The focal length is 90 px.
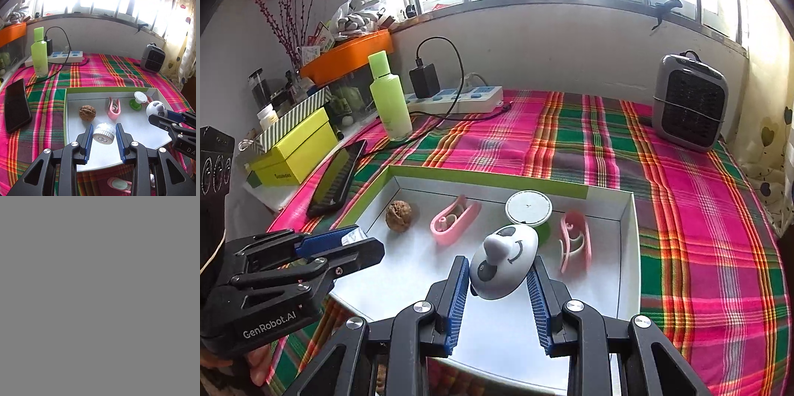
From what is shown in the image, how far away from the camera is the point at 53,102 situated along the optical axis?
0.187 meters

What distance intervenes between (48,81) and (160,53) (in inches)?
17.80

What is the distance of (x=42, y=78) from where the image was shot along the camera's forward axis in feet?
0.806

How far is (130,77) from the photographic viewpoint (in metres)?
0.314

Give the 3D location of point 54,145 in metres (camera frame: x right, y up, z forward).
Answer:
(-0.072, -0.077, 0.126)

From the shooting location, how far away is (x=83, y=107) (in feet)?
0.530

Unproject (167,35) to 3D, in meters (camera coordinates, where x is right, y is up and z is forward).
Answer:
(0.517, 0.499, 0.436)

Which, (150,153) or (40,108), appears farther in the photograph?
(40,108)

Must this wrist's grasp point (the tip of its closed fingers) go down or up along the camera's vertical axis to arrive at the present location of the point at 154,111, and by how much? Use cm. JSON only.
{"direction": "up", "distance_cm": 1.9}

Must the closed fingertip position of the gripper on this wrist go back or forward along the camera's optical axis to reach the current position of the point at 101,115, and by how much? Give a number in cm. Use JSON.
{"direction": "forward", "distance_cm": 5.3}

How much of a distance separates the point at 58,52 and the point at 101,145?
39.1 cm

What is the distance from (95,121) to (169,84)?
0.419m

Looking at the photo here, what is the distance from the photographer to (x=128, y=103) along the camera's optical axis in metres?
0.214

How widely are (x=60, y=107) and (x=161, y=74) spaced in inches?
20.86

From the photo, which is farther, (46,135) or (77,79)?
(77,79)

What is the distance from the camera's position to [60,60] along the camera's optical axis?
1.028 ft

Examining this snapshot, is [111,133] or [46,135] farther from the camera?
[46,135]

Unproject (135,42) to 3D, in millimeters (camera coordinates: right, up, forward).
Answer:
(239, 367, 492)

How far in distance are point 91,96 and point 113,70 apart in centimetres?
18.0

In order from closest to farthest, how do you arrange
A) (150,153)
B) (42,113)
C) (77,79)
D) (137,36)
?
(150,153), (42,113), (77,79), (137,36)

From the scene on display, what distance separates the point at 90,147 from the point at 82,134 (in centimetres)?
1.6

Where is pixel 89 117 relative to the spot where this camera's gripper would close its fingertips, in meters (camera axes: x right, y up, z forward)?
(-0.023, 0.007, 0.032)

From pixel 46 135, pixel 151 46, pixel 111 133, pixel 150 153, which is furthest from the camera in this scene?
pixel 151 46

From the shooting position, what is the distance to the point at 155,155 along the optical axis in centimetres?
5.6

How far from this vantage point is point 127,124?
17.4 centimetres

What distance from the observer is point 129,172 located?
0.108 metres

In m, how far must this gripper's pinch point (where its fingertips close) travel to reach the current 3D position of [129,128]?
0.069
